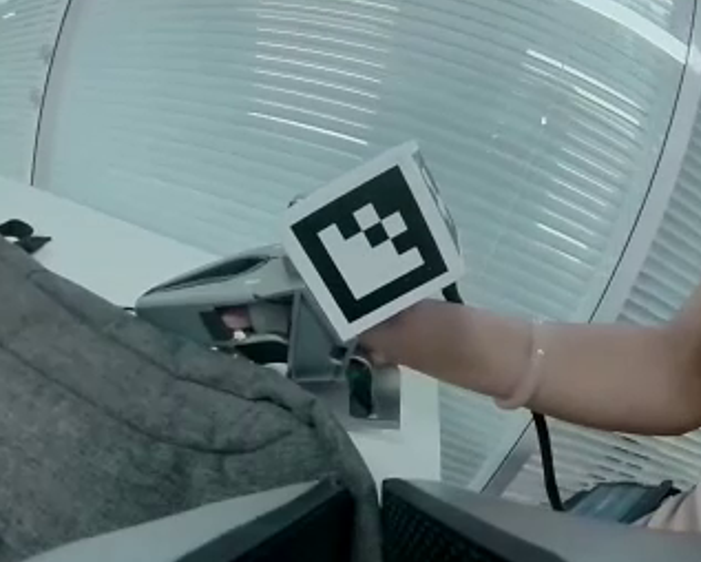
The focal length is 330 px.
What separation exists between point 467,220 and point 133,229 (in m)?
0.522

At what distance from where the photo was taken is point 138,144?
0.520 meters

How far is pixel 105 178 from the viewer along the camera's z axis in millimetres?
549

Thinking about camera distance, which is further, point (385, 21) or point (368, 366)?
point (385, 21)

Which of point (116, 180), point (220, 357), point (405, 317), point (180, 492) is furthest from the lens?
point (116, 180)

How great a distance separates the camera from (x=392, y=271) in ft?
0.478

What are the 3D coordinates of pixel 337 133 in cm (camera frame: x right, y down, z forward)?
(-1.9, -20.3, 44.7)

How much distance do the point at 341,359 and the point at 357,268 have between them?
0.164 feet

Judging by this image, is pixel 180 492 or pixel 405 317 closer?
pixel 180 492

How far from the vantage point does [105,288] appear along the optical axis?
0.303m

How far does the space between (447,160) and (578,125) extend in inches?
7.26

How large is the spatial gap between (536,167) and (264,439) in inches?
17.50

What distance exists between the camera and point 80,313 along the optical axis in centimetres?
15.9

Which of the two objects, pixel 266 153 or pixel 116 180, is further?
pixel 116 180

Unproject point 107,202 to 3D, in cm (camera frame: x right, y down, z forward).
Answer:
(-45.9, -15.8, 55.7)

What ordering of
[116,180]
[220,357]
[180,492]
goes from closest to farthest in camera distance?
[180,492]
[220,357]
[116,180]

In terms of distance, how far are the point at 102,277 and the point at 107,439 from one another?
0.899 ft

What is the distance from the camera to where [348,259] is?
5.68 inches

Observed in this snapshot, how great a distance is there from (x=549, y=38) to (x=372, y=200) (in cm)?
44.6

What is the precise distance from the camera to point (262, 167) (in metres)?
0.479

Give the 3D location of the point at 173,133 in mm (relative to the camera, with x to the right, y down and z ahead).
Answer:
(-289, -246, 501)

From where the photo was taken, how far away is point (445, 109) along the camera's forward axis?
0.411 meters

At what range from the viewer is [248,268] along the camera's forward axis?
0.211m
